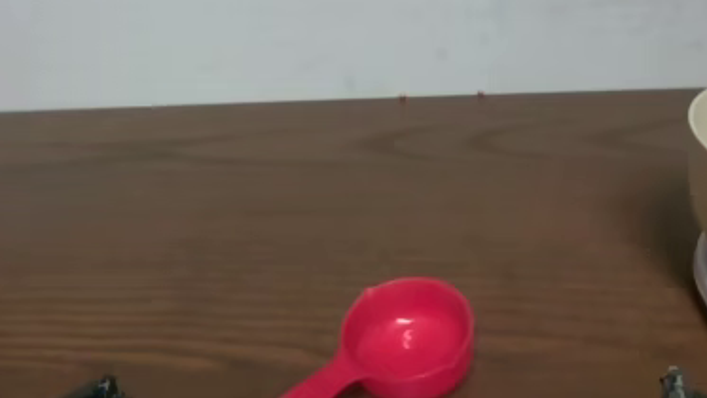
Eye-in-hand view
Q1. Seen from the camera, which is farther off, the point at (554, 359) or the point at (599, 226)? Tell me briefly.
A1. The point at (599, 226) is the more distant one.

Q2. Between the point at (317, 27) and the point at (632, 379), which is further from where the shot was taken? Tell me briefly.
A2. The point at (317, 27).

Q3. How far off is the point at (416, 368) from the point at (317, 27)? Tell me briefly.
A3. approx 369 millimeters

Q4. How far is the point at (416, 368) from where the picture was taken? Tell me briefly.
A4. 303 millimeters from the camera.

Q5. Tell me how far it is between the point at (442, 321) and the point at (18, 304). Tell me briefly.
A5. The distance is about 254 millimeters.

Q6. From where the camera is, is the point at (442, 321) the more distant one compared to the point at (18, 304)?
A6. no

